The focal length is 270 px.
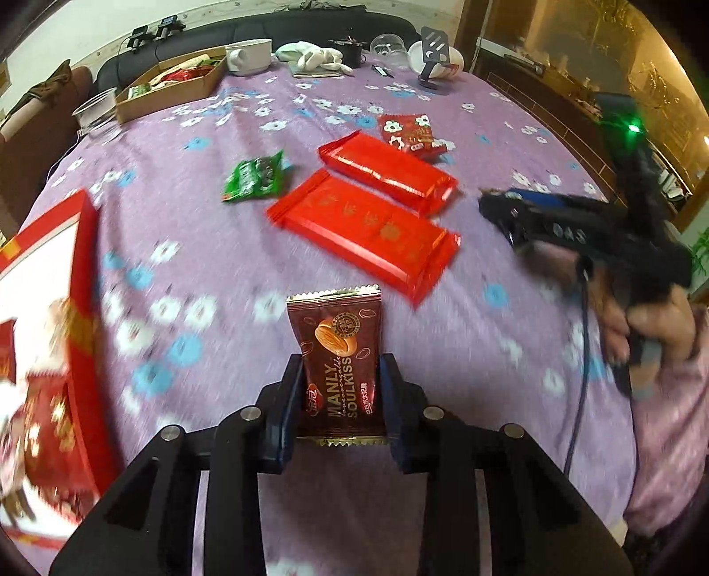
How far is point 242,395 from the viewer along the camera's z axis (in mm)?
118

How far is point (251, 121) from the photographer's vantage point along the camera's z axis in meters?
0.244

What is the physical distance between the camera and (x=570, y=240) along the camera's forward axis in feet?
0.364

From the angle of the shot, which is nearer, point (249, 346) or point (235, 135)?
point (249, 346)

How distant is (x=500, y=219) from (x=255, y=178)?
0.187 m

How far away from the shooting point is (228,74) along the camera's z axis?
0.343m

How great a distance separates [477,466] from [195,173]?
0.264 metres

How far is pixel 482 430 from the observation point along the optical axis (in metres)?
0.071

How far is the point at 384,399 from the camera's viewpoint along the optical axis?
0.316ft

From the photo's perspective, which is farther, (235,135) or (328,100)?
(328,100)

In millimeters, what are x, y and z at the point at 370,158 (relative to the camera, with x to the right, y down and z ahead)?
(23, -103, 196)

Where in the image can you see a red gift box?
(49, 337)

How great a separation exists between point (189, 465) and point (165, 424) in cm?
6.0

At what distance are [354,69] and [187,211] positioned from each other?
439mm

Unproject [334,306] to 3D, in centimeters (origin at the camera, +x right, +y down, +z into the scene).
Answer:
(-0.3, 0.7, 12.0)

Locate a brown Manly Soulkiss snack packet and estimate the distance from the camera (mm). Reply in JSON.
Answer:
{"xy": [339, 368], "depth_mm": 110}

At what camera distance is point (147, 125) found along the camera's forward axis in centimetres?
25.2

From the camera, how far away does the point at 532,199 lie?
0.603 feet

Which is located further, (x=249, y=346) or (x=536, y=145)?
(x=536, y=145)
